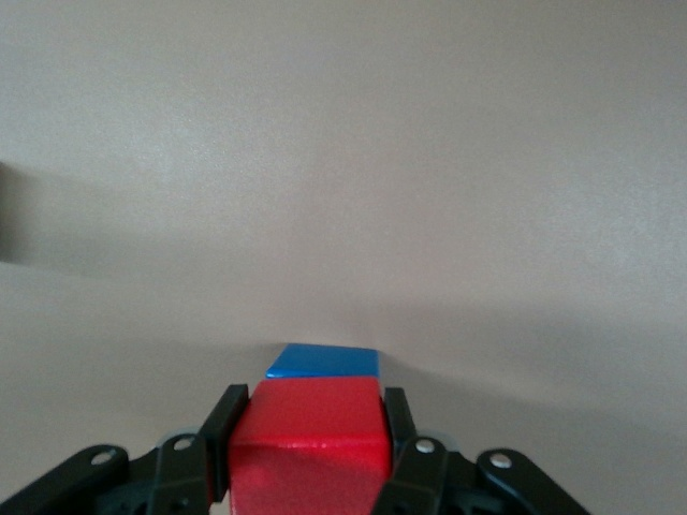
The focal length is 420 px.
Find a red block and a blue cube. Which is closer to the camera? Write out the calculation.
Red block: pixel (309, 442), depth ≈ 12.9 cm
Blue cube: pixel (323, 362), depth ≈ 20.7 cm
Comparison: 12.9 < 20.7
Closer: red block
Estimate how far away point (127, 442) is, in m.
0.243
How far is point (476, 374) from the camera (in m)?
0.227
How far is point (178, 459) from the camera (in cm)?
10.9
